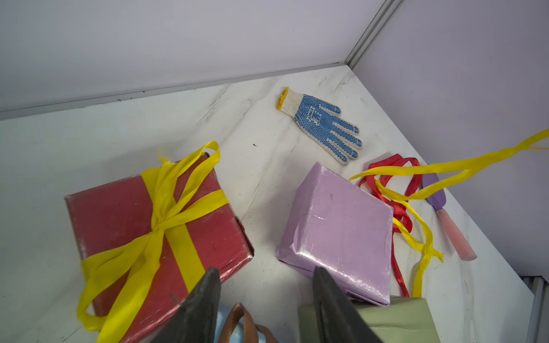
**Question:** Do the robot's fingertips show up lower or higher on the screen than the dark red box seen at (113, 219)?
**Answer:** The robot's fingertips are lower in the photo.

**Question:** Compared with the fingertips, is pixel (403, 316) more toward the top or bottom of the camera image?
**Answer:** Pixel (403, 316) is closer to the bottom edge than the fingertips.

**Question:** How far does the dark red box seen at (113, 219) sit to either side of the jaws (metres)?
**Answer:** That's 0.147m left.

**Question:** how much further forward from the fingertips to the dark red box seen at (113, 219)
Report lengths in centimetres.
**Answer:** 8.0cm more.

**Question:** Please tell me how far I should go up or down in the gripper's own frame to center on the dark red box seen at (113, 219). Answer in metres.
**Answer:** It's 0.034m down.

